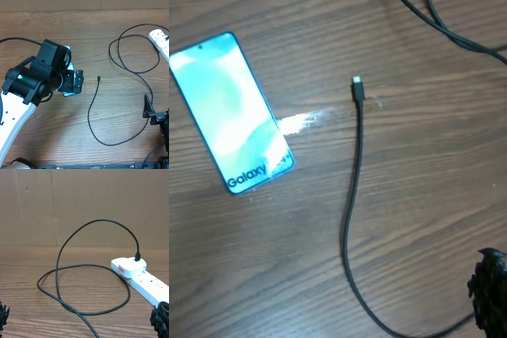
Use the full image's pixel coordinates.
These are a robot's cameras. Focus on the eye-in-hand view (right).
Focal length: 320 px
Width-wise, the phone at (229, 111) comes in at seven centimetres.
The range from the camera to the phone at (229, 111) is thirty-two centimetres.
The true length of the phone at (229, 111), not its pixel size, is sixteen centimetres.
